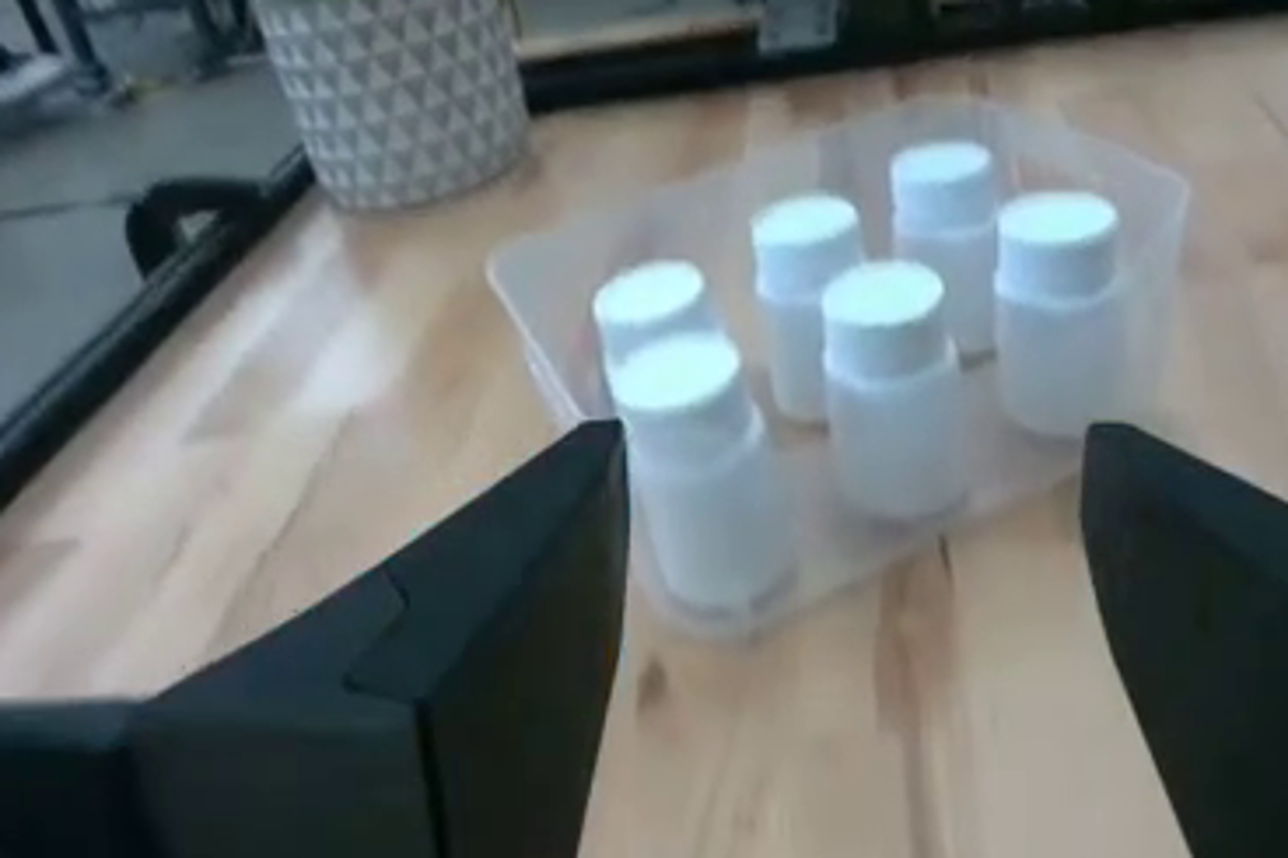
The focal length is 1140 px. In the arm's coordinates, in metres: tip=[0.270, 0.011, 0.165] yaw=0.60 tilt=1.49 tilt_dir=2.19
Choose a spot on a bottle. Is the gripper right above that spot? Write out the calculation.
Bottle: pixel (890, 348)
Going straight down, the gripper lands: below the image
Offset right in the image ≈ 0.014 m
Offset up in the image ≈ 0.201 m
Image right, in the arm's axes = (cos(yaw), sin(yaw)) = (cos(0.60), sin(0.60)) = (0.825, 0.565)
Image up, in the arm's axes = (-sin(yaw), cos(yaw)) = (-0.565, 0.825)
Move = offset right * image right + offset up * image up = 0.014 * (0.825, 0.565) + 0.201 * (-0.565, 0.825) = (-0.102, 0.174) m
Goal = tip + move = (0.270, 0.011) + (-0.102, 0.174) = (0.168, 0.185) m
Length of the move = sqrt((-0.102)^2 + 0.174^2) = 0.202 m
Lined up (within 0.02 m)? 0.202 >= 0.02, so no
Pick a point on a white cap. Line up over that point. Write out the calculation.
White cap: pixel (1062, 225)
Going straight down, the gripper lands: below the image
Offset right in the image ≈ 0.073 m
Offset up in the image ≈ 0.238 m
Image right, in the arm's axes = (cos(yaw), sin(yaw)) = (cos(0.60), sin(0.60)) = (0.825, 0.565)
Image up, in the arm's axes = (-sin(yaw), cos(yaw)) = (-0.565, 0.825)
Move = offset right * image right + offset up * image up = 0.073 * (0.825, 0.565) + 0.238 * (-0.565, 0.825) = (-0.074, 0.238) m
Goal = tip + move = (0.270, 0.011) + (-0.074, 0.238) = (0.196, 0.249) m
Length of the move = sqrt((-0.074)^2 + 0.238^2) = 0.249 m
Lined up to begin with (within 0.02 m)? 0.249 >= 0.02, so no
